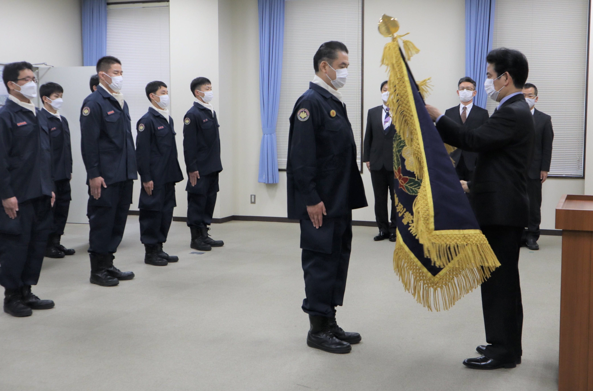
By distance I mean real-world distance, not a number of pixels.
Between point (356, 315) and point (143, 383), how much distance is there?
4.47 ft

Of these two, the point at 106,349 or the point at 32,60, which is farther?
the point at 32,60

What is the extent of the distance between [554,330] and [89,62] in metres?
6.95

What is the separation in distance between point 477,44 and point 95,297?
476cm

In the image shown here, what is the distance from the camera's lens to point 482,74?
19.1ft

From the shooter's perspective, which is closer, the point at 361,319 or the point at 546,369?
the point at 546,369

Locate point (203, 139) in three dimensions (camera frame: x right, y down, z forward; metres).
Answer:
(-0.91, -0.55, 5.05)

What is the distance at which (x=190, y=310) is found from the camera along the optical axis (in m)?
3.21

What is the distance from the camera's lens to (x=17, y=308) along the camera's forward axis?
10.2ft

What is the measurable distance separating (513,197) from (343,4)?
483 centimetres

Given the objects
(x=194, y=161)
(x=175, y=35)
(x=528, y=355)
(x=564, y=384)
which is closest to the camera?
(x=564, y=384)

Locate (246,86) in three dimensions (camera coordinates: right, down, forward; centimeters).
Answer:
(-67, -146, 692)

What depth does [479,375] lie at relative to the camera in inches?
90.5

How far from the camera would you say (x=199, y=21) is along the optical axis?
6.54m

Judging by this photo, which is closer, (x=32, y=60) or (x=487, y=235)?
(x=487, y=235)

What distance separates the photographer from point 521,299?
7.71 ft

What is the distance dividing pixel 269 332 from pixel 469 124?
3.22m

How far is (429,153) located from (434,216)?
0.26m

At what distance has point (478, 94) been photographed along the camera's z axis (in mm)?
5848

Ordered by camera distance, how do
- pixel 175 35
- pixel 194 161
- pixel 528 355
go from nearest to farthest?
pixel 528 355
pixel 194 161
pixel 175 35

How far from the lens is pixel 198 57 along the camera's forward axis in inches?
259

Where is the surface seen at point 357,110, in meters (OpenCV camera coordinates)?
(0.76, -1.07, 6.46)

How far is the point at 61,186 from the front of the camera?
199 inches
